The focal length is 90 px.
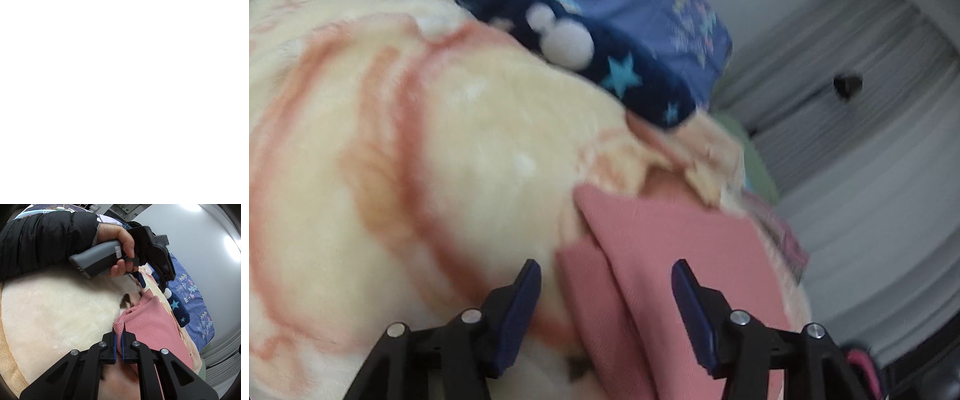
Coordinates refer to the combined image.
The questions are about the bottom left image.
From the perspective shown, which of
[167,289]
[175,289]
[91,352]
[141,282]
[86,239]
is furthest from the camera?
[175,289]

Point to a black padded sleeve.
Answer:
[45, 241]

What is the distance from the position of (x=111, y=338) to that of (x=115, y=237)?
5.55 inches

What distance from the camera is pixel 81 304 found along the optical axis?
0.113 metres

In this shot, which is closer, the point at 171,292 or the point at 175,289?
the point at 171,292

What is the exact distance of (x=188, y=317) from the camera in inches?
14.62

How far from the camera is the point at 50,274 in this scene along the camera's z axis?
0.097 meters

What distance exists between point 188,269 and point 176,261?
209mm

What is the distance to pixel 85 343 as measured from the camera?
0.090 m

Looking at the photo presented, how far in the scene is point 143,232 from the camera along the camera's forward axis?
102 mm

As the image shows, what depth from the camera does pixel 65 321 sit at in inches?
3.42

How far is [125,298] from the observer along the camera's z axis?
0.180m

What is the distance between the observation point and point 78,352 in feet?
0.205

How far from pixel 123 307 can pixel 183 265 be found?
127.8cm

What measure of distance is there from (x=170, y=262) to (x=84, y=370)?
0.180 meters

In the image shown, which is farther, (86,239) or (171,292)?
(171,292)

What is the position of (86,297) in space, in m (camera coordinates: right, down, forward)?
(-0.047, -0.004, 0.123)

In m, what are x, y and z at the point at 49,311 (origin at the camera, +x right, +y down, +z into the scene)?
(-0.078, 0.013, 0.078)
